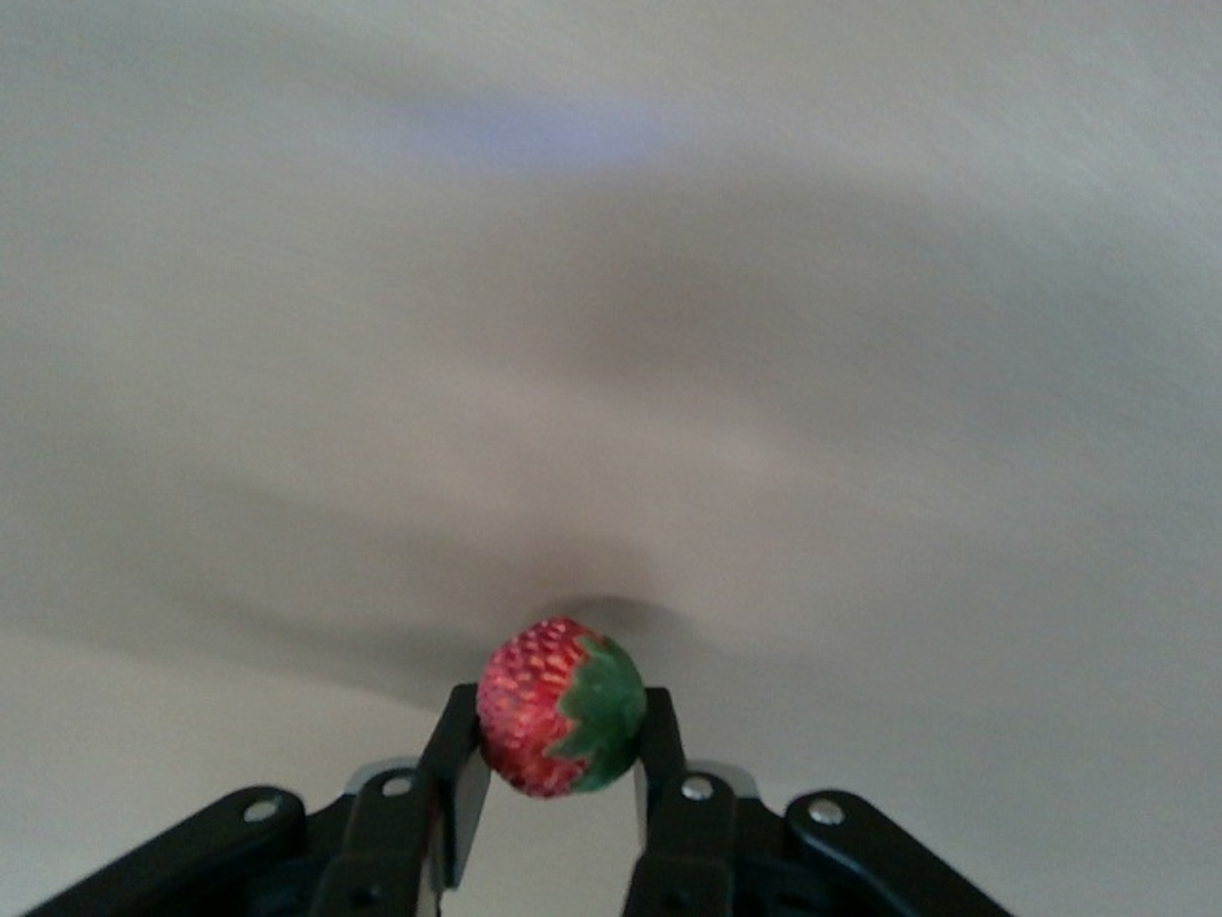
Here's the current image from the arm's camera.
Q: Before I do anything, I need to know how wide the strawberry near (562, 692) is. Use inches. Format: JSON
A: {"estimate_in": 1.2}
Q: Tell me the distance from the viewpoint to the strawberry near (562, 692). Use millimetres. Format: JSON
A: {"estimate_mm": 131}
